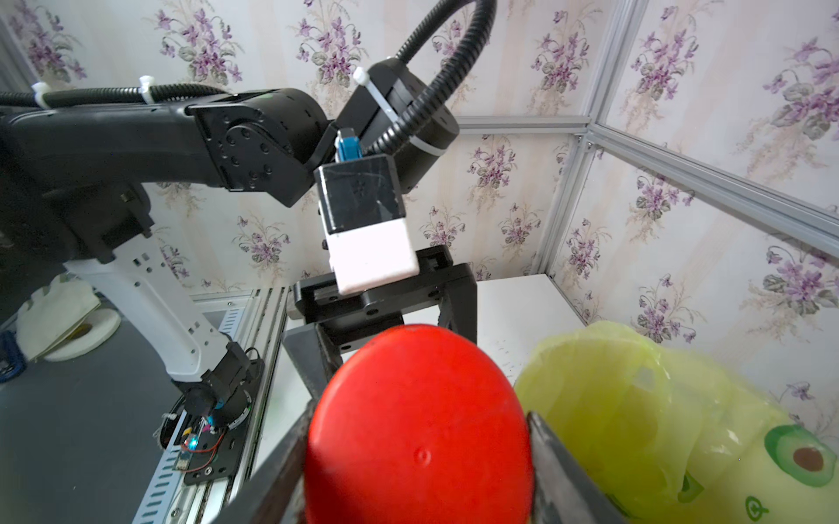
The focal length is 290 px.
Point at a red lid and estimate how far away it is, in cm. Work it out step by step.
Position in the image: (417, 452)
Edge pixels: (311, 424), (525, 424)
Apparent span = 525 - 311 = 214 px
Actual span: about 5.8 cm
Depth = focal length * actual span / apparent span = 290 * 5.8 / 214 = 7.9 cm
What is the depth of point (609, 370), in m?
0.310
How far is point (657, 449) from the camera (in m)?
0.291
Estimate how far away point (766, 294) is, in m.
0.422
